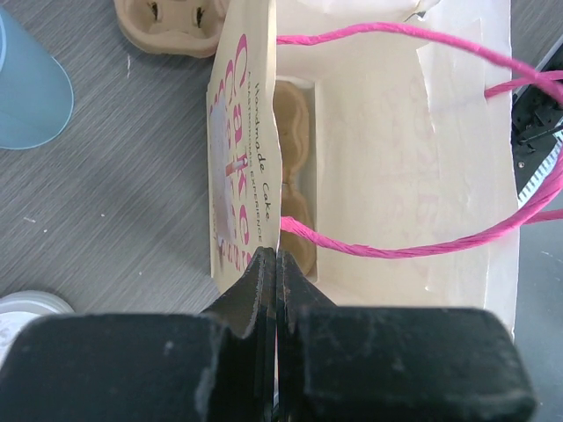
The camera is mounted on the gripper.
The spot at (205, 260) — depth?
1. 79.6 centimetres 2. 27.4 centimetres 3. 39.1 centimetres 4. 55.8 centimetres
3
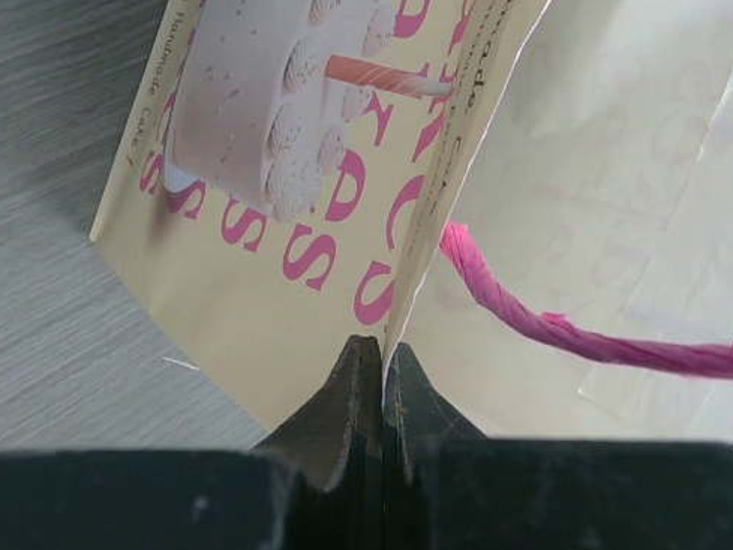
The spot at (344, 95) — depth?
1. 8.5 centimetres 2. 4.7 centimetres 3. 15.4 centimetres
3
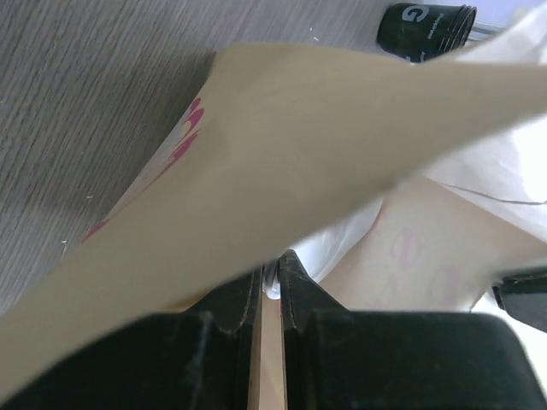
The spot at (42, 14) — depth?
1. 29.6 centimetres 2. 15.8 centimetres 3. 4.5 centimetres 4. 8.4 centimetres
2
